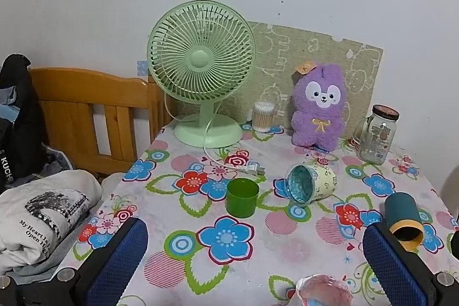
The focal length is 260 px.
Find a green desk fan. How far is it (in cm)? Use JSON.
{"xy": [203, 70], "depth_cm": 48.0}
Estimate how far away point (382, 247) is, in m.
0.09
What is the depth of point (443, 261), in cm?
33.9
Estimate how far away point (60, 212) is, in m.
0.44
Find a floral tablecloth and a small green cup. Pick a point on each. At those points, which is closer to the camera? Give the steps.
Floral tablecloth: at (208, 273), depth ≈ 31.3 cm
Small green cup: at (241, 198), depth ≈ 39.4 cm
Compare the depths: 31.3 < 39.4
Closer to the camera: floral tablecloth
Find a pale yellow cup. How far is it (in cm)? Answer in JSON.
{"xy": [310, 183], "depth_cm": 45.0}
